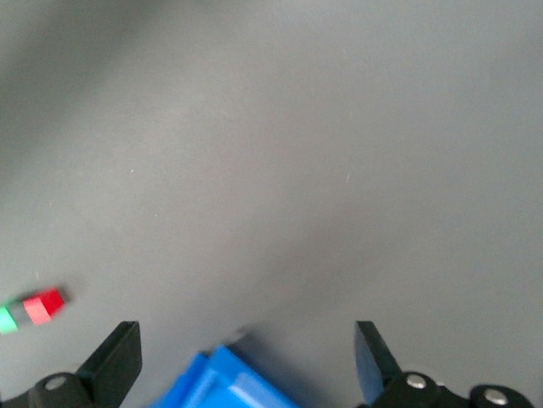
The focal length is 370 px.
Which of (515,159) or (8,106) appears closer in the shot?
(515,159)

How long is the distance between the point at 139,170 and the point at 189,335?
27.5 cm

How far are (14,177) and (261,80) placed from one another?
1.261 ft

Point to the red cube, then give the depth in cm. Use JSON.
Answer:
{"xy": [43, 305], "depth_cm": 56.2}

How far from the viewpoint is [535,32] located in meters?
0.39

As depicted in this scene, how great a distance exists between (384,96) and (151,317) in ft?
1.53

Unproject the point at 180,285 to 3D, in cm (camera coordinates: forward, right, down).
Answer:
(54.7, -13.8, 12.3)

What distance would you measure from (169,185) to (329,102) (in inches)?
9.32

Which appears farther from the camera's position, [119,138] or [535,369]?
[535,369]

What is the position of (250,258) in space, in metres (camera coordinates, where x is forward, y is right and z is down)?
(0.520, -0.030, 0.078)

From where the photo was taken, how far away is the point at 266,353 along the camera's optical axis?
1.880ft

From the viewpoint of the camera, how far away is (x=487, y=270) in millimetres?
490

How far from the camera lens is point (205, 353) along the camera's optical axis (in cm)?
58.7

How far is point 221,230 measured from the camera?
0.51 metres

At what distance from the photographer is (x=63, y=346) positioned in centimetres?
61.6

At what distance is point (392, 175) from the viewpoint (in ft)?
1.51

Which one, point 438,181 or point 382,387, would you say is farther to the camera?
point 438,181

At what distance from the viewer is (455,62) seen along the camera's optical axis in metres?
0.41
